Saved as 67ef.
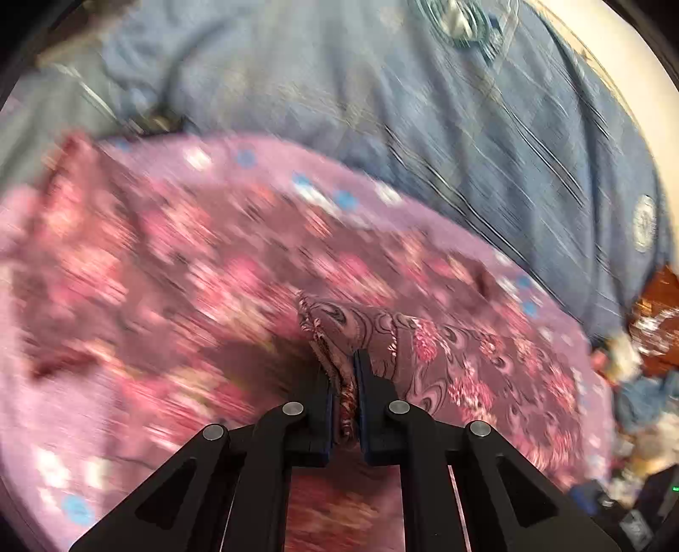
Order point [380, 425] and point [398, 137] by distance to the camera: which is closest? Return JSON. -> {"value": "point [380, 425]"}
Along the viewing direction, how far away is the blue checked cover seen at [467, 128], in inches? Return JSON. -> {"value_in": 9.9}
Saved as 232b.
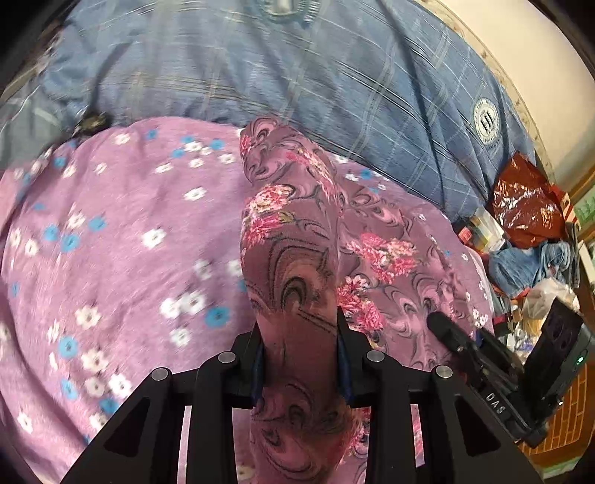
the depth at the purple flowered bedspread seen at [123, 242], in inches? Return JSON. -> {"value_in": 7.6}
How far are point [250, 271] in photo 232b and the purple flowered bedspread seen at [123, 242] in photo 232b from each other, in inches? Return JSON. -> {"value_in": 7.4}
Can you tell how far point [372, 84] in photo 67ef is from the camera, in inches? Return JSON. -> {"value_in": 9.6}
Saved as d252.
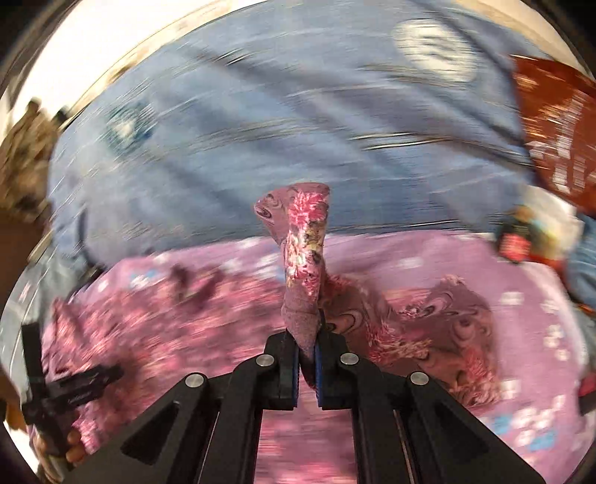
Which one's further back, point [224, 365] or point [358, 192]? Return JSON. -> {"value": "point [358, 192]"}
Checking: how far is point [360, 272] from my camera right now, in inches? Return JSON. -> {"value_in": 10.6}
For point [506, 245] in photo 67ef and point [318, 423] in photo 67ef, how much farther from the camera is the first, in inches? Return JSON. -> {"value_in": 9.5}
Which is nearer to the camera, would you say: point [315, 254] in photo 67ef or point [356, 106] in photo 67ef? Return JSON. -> {"value": "point [315, 254] in photo 67ef"}
